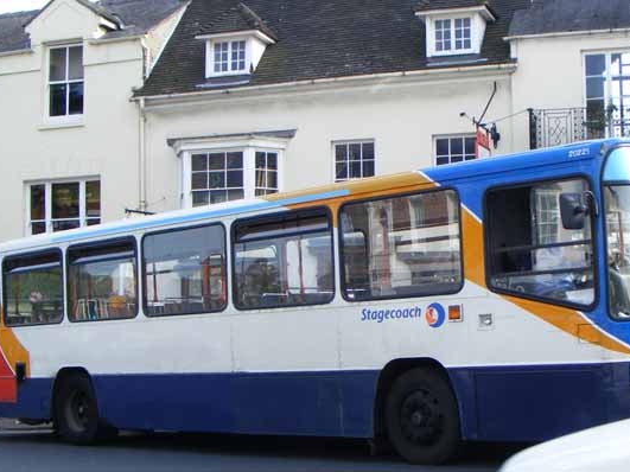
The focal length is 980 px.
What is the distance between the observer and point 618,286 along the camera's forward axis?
8572 mm

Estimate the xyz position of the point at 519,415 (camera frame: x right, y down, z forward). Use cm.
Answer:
(189, 167, 910)

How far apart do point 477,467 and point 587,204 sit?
2837 millimetres

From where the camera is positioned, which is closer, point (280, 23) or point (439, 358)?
point (439, 358)

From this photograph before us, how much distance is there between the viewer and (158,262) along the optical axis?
12477mm

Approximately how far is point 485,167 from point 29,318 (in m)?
7.85

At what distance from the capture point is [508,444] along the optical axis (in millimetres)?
11498

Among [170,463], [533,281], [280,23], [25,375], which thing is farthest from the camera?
[280,23]

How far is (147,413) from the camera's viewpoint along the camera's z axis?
1268 centimetres

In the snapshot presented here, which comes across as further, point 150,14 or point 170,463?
point 150,14

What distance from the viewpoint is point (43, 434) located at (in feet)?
53.8

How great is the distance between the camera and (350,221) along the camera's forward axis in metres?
10.5

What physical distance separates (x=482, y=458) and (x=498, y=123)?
419 inches

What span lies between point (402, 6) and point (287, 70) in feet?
10.5

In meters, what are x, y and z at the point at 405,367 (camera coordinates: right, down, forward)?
(0.93, 1.36, 10.15)

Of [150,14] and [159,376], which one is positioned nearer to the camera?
[159,376]

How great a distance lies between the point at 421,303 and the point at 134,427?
4878 mm

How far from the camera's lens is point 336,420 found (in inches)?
414

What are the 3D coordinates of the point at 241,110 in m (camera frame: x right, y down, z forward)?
(-1.62, -2.76, 21.72)

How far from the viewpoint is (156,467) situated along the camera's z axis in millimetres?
10857

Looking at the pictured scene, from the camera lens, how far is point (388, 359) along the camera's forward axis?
33.2 ft

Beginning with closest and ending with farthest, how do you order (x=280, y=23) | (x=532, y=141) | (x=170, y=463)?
(x=170, y=463) < (x=532, y=141) < (x=280, y=23)

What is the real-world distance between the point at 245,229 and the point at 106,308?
2.82 meters
